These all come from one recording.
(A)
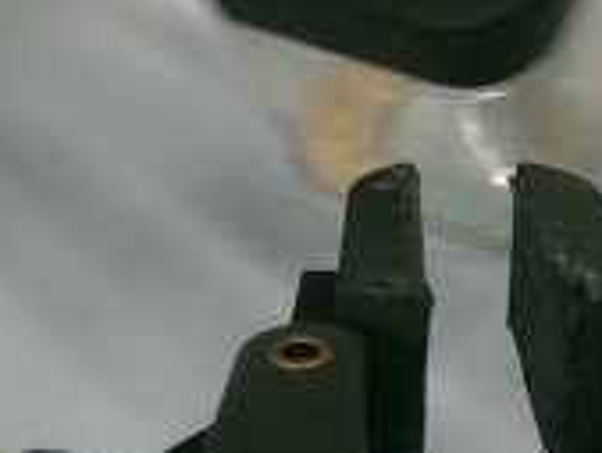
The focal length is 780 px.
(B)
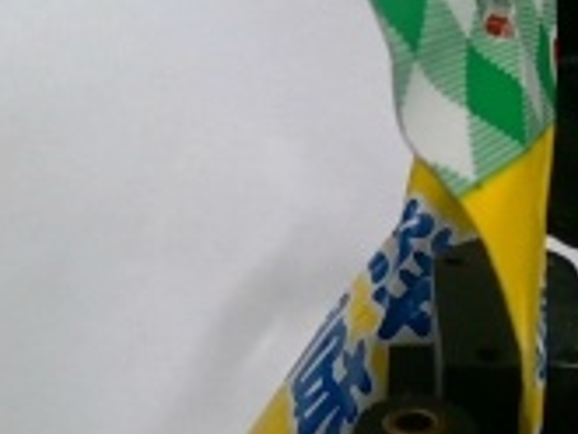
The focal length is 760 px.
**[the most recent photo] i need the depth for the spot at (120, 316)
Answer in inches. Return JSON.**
{"estimate_in": 12.7}

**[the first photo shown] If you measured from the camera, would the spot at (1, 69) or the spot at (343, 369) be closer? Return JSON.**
{"estimate": "spot at (343, 369)"}

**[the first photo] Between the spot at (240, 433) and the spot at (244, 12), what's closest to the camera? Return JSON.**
{"estimate": "spot at (240, 433)"}

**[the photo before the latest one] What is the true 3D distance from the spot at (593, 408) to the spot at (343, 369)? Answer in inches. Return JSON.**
{"estimate_in": 1.0}

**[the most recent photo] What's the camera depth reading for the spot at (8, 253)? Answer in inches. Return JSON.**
{"estimate_in": 12.6}

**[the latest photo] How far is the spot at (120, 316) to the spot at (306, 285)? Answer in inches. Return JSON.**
{"estimate_in": 3.5}

